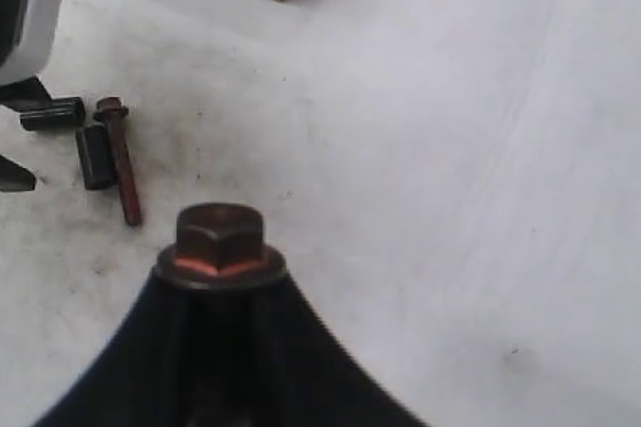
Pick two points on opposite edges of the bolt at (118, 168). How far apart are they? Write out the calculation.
Real size ≈ 7.1 cm
Opposite edges: (109, 97), (125, 220)
Apparent size = √((125 − 109)² + (220 − 97)²) = 124 px
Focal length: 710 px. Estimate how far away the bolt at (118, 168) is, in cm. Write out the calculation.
Depth = focal length × real size ÷ apparent size = 710 × 7.1 ÷ 124 = 40.7 cm
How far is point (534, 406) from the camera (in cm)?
33.0
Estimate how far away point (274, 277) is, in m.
0.11
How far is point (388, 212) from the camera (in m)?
0.37
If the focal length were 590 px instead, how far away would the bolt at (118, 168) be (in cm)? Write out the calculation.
Depth = focal length × real size ÷ apparent size = 590 × 7.1 ÷ 124 = 33.8 cm
